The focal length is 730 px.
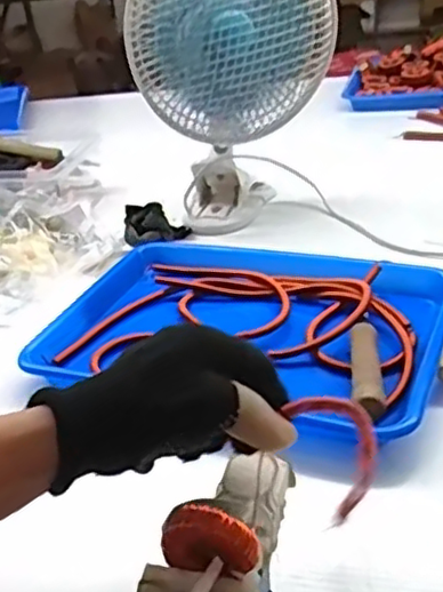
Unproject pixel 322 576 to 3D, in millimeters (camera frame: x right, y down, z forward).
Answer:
(59, 164, 425)

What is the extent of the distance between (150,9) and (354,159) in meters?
0.42

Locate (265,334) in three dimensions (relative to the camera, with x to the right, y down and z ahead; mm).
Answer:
(38, 34, 650)

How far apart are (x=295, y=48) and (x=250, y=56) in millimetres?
51

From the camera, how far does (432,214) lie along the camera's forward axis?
33.41 inches

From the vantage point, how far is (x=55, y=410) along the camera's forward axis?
0.33 metres

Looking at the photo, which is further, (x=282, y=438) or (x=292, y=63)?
(x=292, y=63)

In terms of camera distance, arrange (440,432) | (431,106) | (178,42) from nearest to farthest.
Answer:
(440,432) → (178,42) → (431,106)

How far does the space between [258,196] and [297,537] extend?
1.855ft

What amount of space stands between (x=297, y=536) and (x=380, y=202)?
0.55 metres

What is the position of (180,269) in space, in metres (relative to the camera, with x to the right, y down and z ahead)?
(-0.043, -0.028, 0.766)

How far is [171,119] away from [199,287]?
198mm

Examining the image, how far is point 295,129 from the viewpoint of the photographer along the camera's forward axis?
1144mm

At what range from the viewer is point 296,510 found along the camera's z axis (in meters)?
0.47

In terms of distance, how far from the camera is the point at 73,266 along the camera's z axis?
80.5 centimetres

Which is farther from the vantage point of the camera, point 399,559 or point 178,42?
point 178,42

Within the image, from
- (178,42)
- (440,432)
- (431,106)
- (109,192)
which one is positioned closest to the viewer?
(440,432)

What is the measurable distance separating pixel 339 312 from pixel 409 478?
0.20 metres

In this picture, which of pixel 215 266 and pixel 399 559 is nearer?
pixel 399 559

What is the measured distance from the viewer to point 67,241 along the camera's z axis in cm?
82.3

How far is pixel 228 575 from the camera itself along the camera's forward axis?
314 millimetres

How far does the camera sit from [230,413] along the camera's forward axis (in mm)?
341

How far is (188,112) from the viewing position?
79.5 cm
